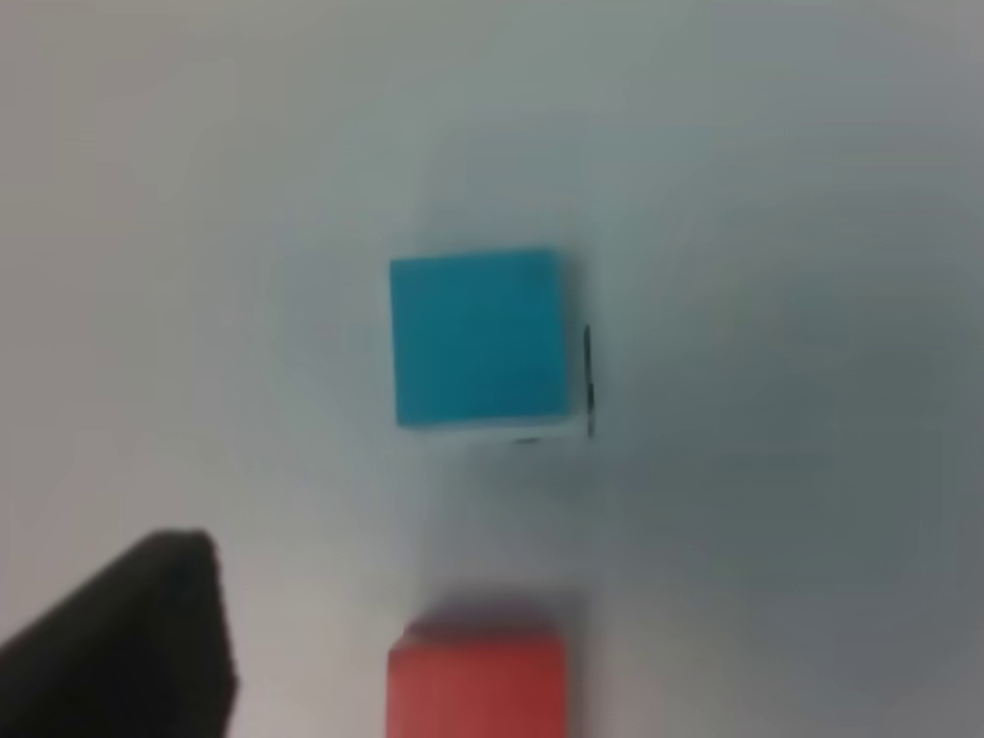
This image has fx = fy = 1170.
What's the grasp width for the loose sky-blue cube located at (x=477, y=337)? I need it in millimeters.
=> 41 mm.
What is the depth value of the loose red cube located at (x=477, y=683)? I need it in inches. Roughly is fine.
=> 10 in.
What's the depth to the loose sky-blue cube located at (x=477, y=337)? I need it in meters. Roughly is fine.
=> 0.27 m.
